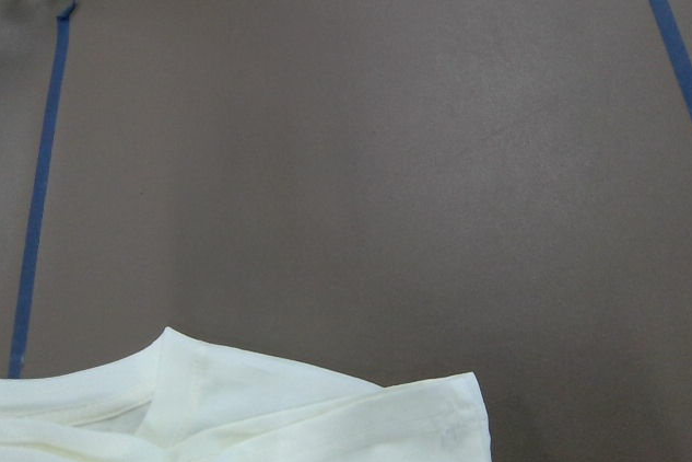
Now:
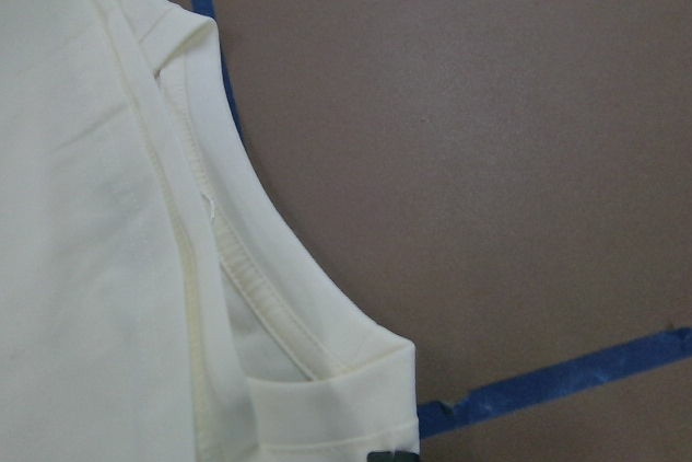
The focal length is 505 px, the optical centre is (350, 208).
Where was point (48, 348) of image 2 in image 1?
out of view
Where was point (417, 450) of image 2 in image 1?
out of view
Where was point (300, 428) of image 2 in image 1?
out of view
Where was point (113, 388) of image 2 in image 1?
out of view
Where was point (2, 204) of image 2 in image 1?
out of view
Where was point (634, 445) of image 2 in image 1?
out of view
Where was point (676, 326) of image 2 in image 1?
out of view
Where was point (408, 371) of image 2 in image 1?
out of view
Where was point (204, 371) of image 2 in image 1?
out of view
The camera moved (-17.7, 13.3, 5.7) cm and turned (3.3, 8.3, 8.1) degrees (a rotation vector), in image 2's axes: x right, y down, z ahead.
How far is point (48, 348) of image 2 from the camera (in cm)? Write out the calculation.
In image 1: out of view, so can't triangulate
Depth ≈ 18.7 cm
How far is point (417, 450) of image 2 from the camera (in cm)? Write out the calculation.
In image 1: out of view, so can't triangulate
Depth ≈ 15.5 cm
